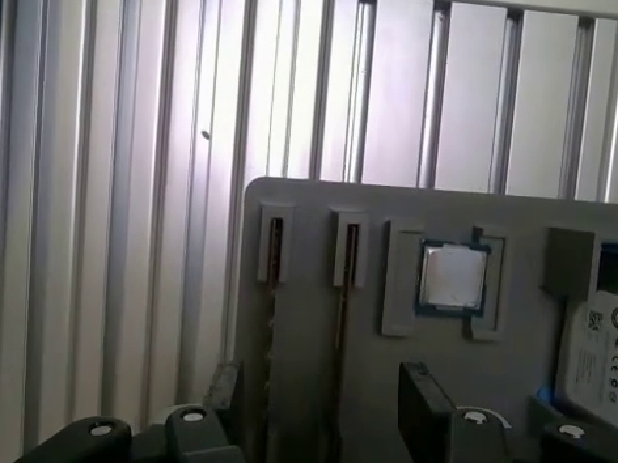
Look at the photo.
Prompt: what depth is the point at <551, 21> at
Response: 27.7 cm

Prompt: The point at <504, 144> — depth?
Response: 28.0 cm

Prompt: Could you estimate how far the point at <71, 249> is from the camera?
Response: 26.1 cm

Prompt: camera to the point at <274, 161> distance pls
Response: 26.8 cm

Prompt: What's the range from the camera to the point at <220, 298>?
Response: 27.1 cm

